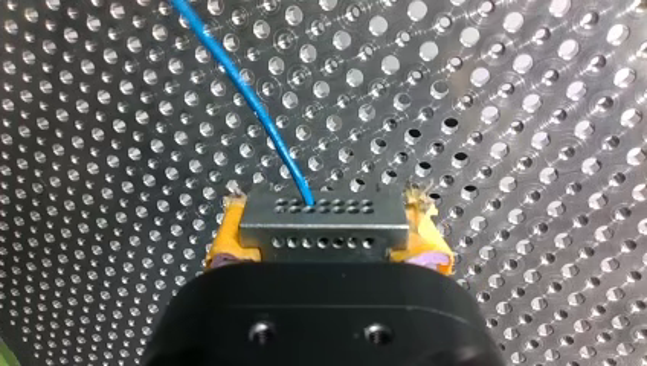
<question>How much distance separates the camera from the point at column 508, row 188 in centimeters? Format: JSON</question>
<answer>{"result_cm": 24.8}</answer>
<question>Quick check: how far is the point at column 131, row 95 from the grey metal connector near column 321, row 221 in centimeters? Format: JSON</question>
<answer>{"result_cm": 21.2}</answer>
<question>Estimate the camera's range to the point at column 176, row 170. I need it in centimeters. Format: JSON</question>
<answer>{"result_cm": 30.7}</answer>
